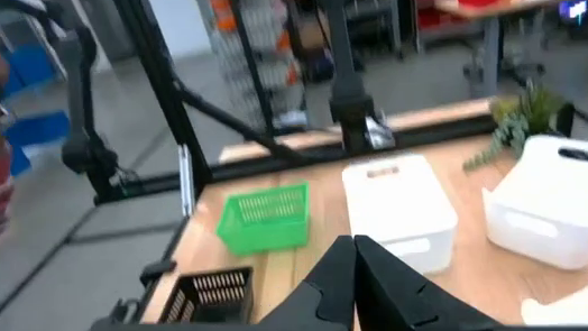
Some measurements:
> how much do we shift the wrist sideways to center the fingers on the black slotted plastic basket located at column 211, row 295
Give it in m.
0.158 m left
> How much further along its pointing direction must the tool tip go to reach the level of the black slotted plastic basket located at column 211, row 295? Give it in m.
0.324 m
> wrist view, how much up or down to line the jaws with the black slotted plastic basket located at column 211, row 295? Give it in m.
0.264 m down
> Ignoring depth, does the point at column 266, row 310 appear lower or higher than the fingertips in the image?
lower
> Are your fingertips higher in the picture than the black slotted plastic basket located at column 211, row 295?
yes
